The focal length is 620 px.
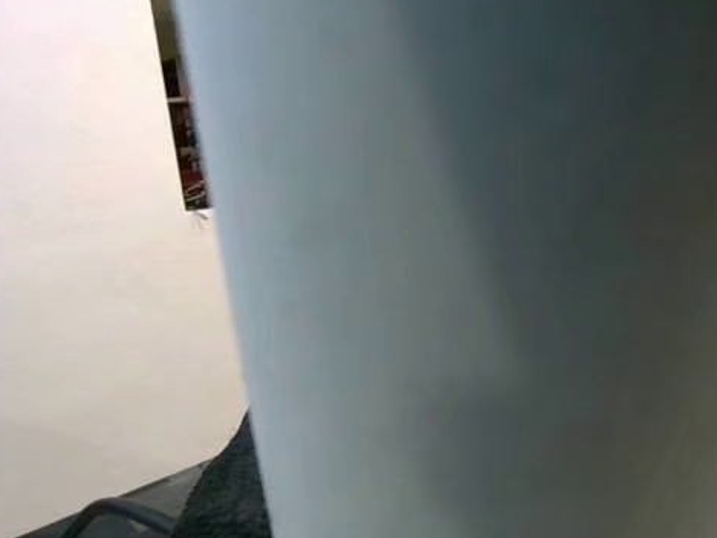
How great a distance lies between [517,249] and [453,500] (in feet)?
0.073

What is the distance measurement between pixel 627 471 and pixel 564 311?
0.051 feet

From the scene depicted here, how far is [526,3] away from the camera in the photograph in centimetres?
3.6

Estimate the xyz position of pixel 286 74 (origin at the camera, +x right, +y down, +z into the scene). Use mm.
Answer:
(-5, -13, 42)

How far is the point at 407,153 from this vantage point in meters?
0.041

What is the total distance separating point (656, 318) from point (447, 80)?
0.022 metres

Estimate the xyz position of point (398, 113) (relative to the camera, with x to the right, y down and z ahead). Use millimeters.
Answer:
(3, -10, 40)

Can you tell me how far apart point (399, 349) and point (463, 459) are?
0.035 ft

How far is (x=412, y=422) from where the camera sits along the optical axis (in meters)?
0.048

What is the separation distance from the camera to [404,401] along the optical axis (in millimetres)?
47

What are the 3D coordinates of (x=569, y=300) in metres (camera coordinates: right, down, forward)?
(0.014, 0.002, 0.041)

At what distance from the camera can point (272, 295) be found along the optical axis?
51 mm

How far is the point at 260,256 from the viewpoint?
50 millimetres

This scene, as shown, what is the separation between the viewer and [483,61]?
0.123 ft

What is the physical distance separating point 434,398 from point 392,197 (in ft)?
0.051

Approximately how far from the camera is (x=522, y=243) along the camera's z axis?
0.134ft

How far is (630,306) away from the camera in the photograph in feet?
0.135
